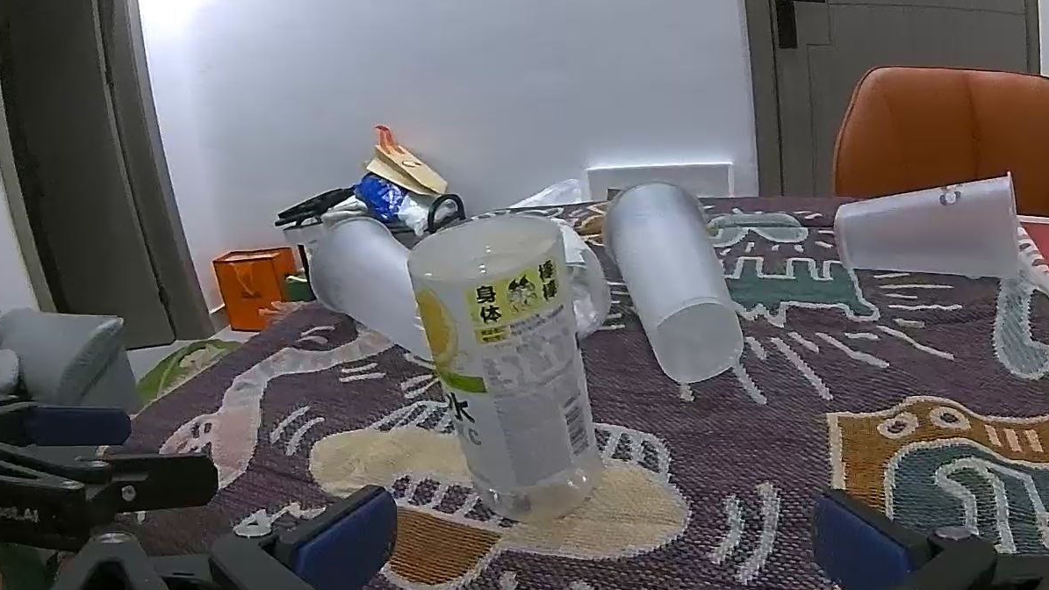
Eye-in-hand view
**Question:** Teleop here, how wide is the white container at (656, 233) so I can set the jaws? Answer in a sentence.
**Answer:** The width of the white container at (656, 233) is 2.4 inches.

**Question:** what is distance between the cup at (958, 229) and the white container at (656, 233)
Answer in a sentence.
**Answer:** Going straight from the cup at (958, 229) to the white container at (656, 233) covers 9.2 inches.

